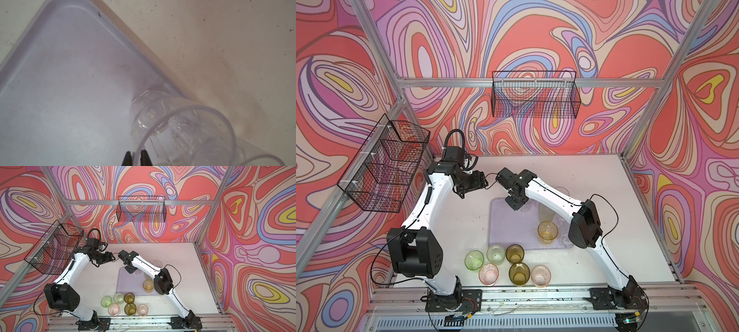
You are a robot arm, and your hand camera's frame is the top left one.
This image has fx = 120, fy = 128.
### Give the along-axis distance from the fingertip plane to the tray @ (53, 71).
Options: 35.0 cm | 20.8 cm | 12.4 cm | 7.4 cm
7.4 cm

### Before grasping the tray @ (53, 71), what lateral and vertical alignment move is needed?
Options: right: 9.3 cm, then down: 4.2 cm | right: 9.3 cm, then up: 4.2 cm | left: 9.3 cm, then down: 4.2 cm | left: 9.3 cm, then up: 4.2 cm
left: 9.3 cm, then up: 4.2 cm

